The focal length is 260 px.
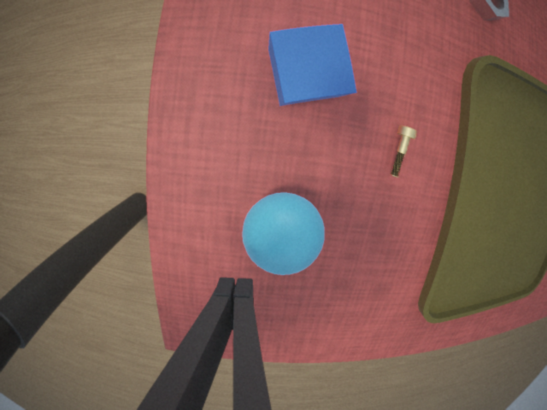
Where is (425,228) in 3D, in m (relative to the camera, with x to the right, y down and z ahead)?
(0.142, 0.022, 0.217)

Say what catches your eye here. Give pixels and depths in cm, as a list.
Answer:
- ball [283, 233]: 15.3 cm
- cube [311, 63]: 13.1 cm
- tray [493, 196]: 20.6 cm
- bolt [402, 147]: 18.1 cm
- nut [490, 10]: 13.2 cm

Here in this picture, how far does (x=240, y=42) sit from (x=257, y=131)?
0.225 feet

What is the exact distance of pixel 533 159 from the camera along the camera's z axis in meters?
0.19

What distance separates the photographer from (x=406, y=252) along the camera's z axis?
224 mm

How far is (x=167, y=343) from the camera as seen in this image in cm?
25.4

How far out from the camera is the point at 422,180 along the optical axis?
201 millimetres

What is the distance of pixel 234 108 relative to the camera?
0.18m

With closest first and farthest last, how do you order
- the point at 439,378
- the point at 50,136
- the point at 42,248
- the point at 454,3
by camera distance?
the point at 454,3 → the point at 50,136 → the point at 42,248 → the point at 439,378

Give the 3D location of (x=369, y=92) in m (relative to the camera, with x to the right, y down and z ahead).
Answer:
(0.073, -0.085, 0.177)

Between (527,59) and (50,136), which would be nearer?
(527,59)

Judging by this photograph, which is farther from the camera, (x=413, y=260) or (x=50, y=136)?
(x=50, y=136)

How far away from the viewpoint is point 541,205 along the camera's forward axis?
0.21 metres

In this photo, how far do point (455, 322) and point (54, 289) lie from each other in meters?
0.66

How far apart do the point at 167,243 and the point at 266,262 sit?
0.331 ft

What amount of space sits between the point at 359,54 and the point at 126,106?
82.2cm

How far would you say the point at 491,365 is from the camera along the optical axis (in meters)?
1.44

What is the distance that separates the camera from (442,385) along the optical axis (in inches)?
55.68
